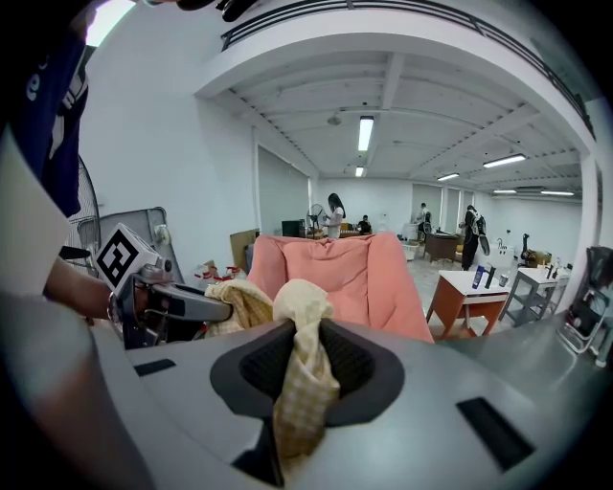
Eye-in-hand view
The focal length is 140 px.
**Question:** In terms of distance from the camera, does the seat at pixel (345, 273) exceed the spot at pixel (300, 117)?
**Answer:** No

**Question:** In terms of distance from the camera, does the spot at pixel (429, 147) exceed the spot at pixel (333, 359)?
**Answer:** Yes

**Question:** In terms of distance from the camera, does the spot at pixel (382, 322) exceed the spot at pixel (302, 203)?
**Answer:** No

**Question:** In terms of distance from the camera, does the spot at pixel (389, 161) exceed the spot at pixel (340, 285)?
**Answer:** Yes

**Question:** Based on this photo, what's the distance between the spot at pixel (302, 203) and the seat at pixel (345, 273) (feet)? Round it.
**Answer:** 14 feet

